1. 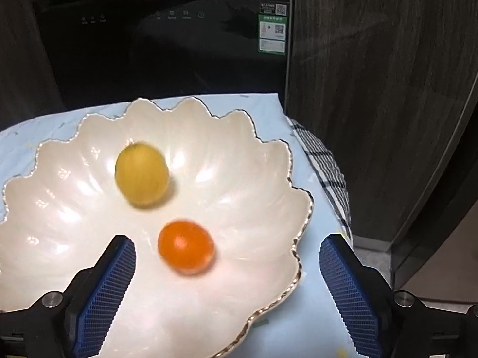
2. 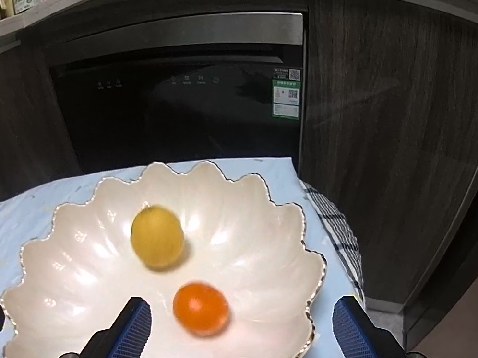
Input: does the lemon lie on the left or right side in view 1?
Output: Left
